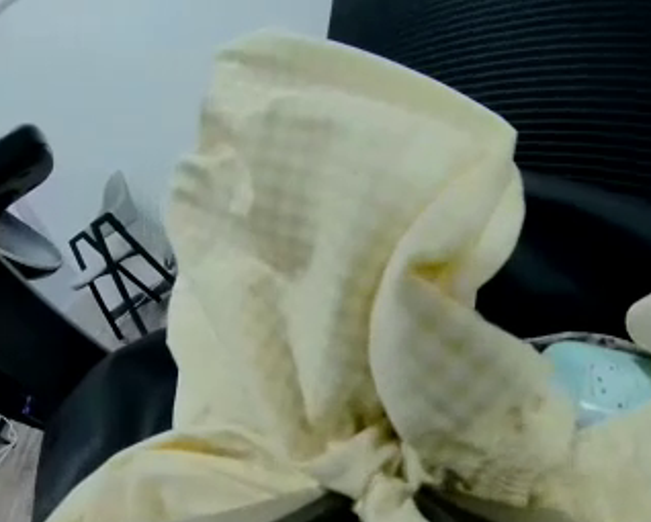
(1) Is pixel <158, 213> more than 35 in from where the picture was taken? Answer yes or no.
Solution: yes
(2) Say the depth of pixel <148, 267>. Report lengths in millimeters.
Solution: 1862
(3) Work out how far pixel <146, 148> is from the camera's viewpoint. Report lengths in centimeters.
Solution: 163.0
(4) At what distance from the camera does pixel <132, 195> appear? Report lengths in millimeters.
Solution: 1695
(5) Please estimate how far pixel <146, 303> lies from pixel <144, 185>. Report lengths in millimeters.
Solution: 728
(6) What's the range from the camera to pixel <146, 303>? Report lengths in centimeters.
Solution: 192.7
